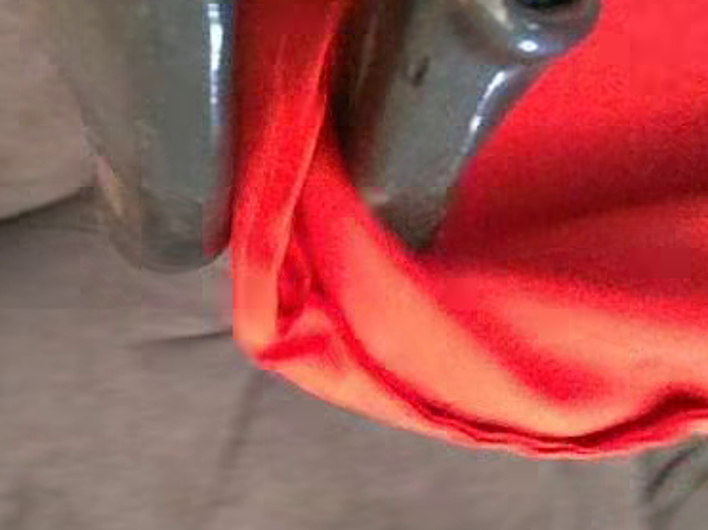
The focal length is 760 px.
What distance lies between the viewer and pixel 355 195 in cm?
7.4

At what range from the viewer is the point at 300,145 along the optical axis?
7.0 centimetres

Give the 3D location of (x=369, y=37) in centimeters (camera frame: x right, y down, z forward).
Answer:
(0.1, -1.9, 6.2)

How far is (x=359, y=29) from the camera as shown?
6.3 cm

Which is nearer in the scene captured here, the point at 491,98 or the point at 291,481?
the point at 491,98

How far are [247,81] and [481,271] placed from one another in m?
0.04

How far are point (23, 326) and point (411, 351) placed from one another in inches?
14.46

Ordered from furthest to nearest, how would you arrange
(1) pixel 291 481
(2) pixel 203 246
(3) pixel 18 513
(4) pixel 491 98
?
(1) pixel 291 481 > (3) pixel 18 513 > (2) pixel 203 246 > (4) pixel 491 98

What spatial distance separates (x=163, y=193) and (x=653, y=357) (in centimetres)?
6.4

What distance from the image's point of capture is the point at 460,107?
0.207 ft

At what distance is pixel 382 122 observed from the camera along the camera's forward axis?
6.5cm

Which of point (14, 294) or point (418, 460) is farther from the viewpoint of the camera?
point (418, 460)

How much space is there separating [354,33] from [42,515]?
0.40 m

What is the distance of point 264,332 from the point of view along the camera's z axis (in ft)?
0.28

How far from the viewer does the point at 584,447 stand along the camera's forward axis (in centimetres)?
9.5

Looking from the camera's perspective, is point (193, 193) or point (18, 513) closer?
point (193, 193)

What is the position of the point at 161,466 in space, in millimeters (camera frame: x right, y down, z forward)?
(-112, 117, 426)

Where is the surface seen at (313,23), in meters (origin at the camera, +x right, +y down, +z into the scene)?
(-0.004, -0.022, 0.068)

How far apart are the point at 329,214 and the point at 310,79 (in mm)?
14

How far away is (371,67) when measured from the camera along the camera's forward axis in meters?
0.06

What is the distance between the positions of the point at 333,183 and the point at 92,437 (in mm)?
378

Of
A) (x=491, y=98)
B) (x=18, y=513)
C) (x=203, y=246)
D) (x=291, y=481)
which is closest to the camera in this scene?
(x=491, y=98)

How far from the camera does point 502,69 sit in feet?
0.20
